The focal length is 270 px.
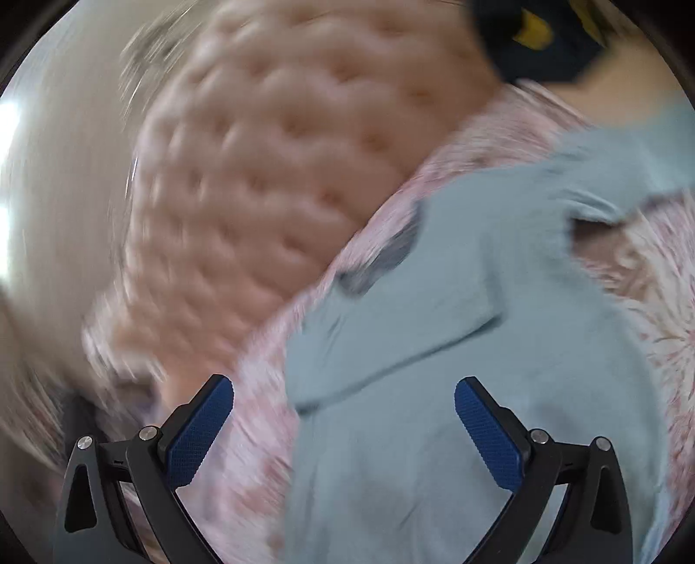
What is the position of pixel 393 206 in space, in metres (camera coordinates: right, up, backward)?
(0.079, 0.145, -0.412)

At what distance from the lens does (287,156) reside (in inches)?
17.70

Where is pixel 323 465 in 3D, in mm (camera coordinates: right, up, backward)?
(-21, -169, -228)

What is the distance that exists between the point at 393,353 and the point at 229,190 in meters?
0.46

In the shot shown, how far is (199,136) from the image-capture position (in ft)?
1.35

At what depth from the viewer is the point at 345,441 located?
0.728 ft

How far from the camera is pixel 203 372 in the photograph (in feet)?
2.84

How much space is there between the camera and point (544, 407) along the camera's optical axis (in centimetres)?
11.3

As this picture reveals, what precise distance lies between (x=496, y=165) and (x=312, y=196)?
0.35 meters

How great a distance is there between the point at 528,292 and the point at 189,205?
24.46 inches

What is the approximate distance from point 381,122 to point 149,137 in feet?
1.72

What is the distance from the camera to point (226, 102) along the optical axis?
376 mm

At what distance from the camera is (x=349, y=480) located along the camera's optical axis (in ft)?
0.63

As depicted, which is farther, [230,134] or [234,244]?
[234,244]

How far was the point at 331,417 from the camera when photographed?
0.26 metres

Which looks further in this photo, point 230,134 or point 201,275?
point 201,275

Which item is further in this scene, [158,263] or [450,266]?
[158,263]
